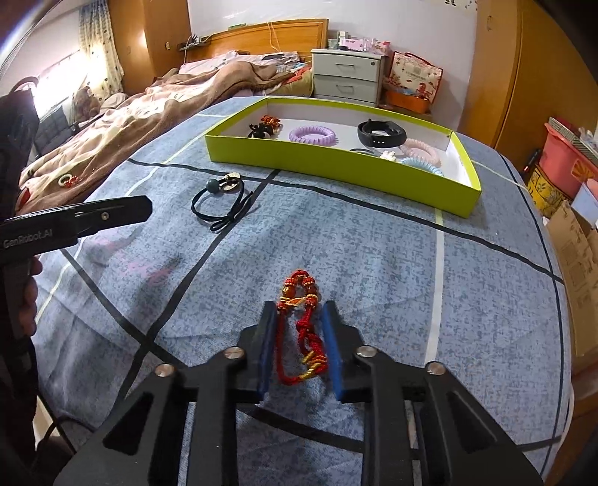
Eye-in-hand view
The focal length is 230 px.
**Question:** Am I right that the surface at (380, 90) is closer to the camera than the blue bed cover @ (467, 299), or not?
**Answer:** no

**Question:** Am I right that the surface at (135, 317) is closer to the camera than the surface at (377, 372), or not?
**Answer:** no

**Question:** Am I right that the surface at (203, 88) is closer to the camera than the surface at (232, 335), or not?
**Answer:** no

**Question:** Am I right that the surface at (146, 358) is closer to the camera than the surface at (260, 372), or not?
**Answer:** no

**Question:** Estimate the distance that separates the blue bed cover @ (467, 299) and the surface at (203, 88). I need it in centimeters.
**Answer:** 128.5 centimeters

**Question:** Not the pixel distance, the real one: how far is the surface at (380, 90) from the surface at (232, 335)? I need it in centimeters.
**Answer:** 155.5 centimeters

